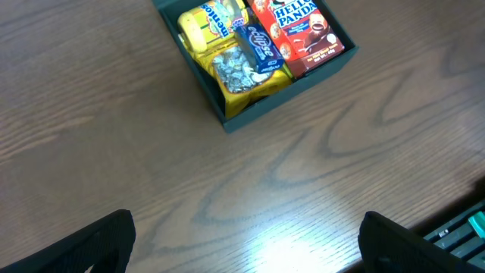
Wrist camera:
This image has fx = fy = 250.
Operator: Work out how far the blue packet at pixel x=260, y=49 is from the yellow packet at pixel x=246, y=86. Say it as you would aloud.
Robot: Two inches.
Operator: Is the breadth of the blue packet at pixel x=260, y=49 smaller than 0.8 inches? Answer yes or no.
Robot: No.
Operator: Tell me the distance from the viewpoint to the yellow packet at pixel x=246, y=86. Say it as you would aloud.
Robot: Fourteen inches.
